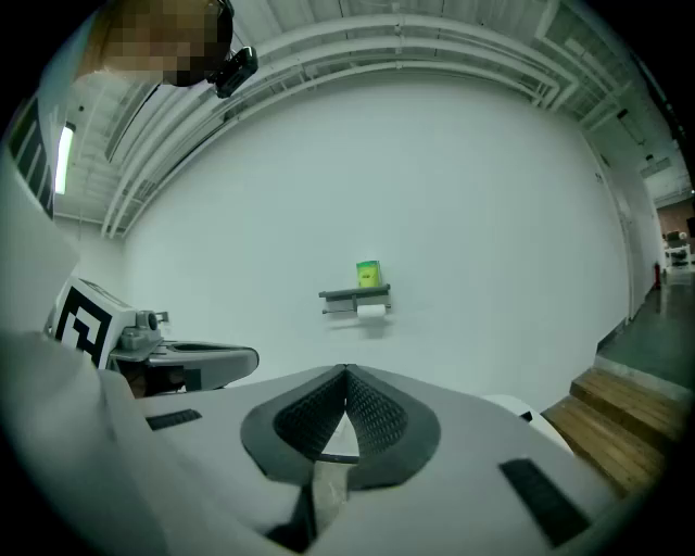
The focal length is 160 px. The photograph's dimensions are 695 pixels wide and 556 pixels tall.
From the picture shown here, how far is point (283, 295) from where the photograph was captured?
79.9 cm

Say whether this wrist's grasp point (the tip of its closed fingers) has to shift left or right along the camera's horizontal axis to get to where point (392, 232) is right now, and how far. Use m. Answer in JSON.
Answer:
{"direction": "right", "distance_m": 0.208}

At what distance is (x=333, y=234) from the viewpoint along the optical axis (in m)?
0.754

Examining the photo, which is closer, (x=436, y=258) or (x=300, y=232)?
(x=436, y=258)

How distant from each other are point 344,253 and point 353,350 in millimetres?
450

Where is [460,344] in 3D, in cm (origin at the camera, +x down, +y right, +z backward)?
(30.1, 51.4, -62.6)

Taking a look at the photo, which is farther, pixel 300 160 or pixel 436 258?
pixel 300 160

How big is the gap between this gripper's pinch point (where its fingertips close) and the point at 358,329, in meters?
0.643

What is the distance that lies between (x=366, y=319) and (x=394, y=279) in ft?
0.715

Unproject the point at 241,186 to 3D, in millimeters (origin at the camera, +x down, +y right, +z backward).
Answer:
(-609, -697, -886)

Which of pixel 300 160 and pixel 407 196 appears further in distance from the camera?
pixel 300 160

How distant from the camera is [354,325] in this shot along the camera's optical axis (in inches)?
28.57

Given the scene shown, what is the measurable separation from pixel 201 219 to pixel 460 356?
1.858 meters

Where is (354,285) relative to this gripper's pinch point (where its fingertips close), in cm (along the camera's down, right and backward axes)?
(-2.3, 3.9, -62.5)

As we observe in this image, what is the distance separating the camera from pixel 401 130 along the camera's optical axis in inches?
27.38

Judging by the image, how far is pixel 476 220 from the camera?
62.0 centimetres

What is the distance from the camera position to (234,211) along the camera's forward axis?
0.889 meters

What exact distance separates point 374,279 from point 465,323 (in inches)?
18.28

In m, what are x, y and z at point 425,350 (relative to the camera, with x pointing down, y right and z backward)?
(0.322, 0.348, -0.661)

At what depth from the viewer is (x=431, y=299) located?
663mm

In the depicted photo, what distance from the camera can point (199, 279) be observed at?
0.948 meters

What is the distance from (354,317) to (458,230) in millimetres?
617

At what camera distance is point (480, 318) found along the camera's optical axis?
0.610 meters

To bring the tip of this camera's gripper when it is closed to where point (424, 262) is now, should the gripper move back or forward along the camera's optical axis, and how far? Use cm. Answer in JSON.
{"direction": "forward", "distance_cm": 56.5}

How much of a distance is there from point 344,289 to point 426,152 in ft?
2.667
